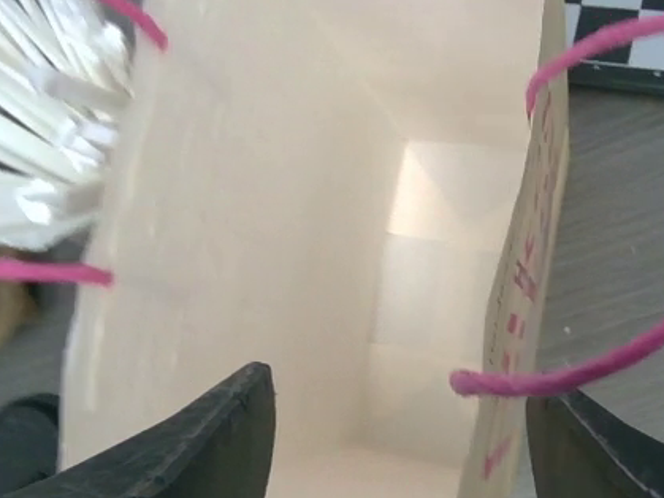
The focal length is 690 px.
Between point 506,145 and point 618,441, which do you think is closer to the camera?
point 618,441

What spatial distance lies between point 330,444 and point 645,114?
0.280 meters

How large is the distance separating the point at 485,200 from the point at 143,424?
28.8cm

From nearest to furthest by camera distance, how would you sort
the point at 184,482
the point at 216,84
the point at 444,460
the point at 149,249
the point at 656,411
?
the point at 184,482 < the point at 149,249 < the point at 216,84 < the point at 656,411 < the point at 444,460

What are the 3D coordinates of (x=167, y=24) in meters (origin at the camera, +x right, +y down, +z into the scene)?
(-0.049, -0.067, 0.219)

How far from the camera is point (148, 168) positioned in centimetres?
21.8

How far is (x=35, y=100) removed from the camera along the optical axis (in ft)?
1.027

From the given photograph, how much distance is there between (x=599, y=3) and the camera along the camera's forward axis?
0.416m

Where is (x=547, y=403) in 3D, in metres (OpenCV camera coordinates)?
(0.041, 0.029, 0.124)

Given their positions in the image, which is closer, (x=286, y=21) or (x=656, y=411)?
(x=286, y=21)

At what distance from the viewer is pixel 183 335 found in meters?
0.243

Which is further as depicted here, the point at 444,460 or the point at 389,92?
the point at 444,460

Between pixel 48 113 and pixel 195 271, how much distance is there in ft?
0.364

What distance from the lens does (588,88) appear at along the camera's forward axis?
429mm

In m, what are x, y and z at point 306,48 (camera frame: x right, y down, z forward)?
(-0.010, -0.086, 0.308)

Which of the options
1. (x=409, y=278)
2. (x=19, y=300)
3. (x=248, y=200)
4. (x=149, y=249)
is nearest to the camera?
(x=149, y=249)

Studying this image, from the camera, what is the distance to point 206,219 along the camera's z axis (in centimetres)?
25.2

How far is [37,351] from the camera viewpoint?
1.834 feet

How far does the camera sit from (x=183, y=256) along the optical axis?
240 millimetres

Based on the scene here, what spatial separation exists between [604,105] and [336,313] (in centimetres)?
21.5

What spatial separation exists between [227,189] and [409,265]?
215 mm

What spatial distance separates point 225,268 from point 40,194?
96mm

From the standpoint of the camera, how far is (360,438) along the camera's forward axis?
0.445 m
